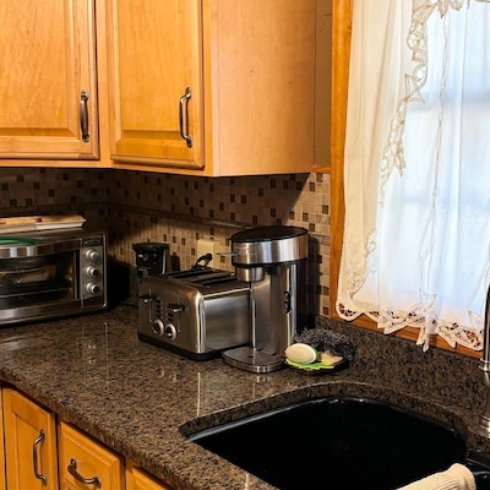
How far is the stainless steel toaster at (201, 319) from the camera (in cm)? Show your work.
Edges: (138, 313), (250, 313)
Physical size: about 28.1 cm
Size in the image = 250 - 138 = 112 px
Focal length: about 800 px
Depth = focal length * physical size / size in the image = 800 * 28.1 / 112 = 200.7 cm
